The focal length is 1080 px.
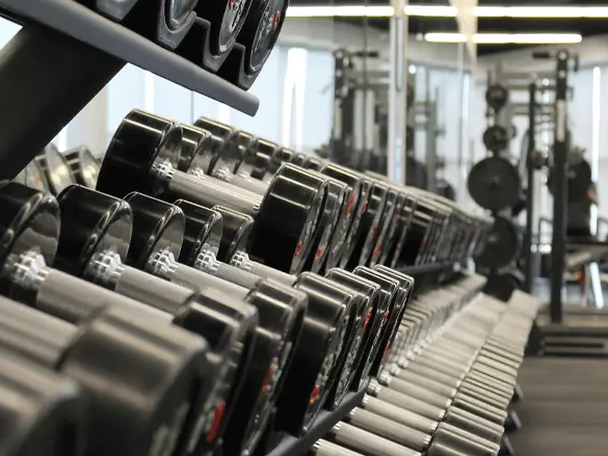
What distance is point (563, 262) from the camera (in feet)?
27.8

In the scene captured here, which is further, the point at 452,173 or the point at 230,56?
the point at 452,173

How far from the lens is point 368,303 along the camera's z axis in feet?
4.03

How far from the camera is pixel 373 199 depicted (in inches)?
77.2

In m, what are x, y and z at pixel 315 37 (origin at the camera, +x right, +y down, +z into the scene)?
(0.04, -0.71, 4.02)

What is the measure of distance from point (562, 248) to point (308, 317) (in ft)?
25.3

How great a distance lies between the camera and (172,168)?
1390 mm

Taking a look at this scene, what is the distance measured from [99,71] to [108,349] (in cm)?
55

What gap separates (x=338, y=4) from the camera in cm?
461

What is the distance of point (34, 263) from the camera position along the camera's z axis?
792mm

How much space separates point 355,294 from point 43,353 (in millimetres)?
575

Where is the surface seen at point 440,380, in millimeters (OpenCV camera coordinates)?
(306, 344, 2407)

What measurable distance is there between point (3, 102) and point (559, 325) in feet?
26.6

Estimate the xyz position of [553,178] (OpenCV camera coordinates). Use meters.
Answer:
(2.00, -0.40, 8.54)

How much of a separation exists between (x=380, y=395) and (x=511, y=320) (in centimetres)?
281

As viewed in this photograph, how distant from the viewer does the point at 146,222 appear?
3.35ft

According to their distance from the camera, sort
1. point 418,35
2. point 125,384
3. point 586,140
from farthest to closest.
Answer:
1. point 586,140
2. point 418,35
3. point 125,384

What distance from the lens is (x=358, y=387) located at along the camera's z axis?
1507 millimetres

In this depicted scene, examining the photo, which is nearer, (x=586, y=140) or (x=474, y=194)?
(x=474, y=194)

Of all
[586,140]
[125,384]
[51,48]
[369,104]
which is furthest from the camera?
[586,140]

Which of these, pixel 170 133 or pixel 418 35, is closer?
pixel 170 133

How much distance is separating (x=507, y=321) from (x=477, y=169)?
4000 mm

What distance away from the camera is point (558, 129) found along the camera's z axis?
8.28m
